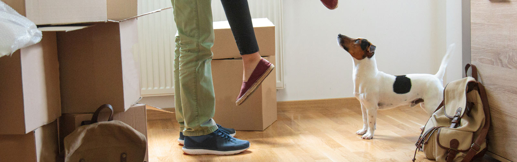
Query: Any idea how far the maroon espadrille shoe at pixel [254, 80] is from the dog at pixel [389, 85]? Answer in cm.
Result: 85.1
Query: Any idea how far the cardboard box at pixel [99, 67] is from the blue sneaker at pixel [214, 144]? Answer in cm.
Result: 66.9
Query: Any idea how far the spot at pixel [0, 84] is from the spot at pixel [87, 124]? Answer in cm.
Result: 35.1
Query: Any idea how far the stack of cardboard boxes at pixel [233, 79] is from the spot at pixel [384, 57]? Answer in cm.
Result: 120.1
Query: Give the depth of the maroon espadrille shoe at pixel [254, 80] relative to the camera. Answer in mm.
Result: 2376
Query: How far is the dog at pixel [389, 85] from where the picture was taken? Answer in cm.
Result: 292.3
